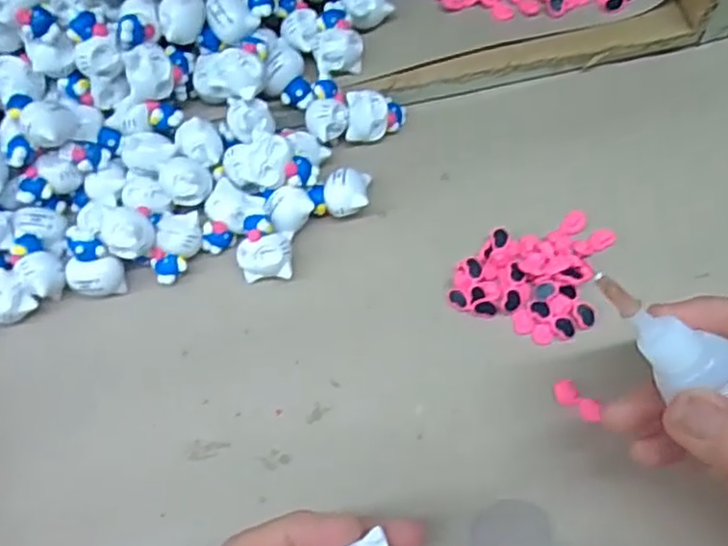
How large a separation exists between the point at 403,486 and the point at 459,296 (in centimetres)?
8.9

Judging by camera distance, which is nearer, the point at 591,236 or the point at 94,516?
the point at 94,516

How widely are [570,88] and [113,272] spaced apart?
26.4 centimetres

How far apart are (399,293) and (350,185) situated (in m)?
0.058

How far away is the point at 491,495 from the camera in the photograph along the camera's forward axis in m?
0.274

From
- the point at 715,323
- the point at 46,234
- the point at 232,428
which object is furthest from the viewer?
the point at 46,234

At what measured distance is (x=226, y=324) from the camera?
31.5cm

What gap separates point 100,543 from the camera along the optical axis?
280 millimetres

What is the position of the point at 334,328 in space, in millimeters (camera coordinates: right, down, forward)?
(-14, 26, 307)

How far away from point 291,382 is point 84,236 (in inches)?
4.64

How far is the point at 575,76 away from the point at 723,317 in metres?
0.196

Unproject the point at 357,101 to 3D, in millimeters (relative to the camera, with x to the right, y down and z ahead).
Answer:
(-3, -88, 339)

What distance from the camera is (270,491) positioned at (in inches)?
11.01

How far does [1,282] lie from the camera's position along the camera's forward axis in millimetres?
313

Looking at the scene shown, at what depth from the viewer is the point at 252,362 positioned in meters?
0.306

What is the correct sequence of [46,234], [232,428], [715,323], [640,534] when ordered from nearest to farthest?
1. [715,323]
2. [640,534]
3. [232,428]
4. [46,234]

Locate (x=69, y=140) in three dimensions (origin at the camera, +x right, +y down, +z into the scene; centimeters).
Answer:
(-14.0, -6.3, 31.7)

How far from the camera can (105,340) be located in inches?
12.61

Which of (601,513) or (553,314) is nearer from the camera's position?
(601,513)

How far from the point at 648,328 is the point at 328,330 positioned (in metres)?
0.144

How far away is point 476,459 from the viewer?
28.1 centimetres

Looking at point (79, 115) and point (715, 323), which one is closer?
point (715, 323)

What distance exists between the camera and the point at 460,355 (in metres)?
0.299
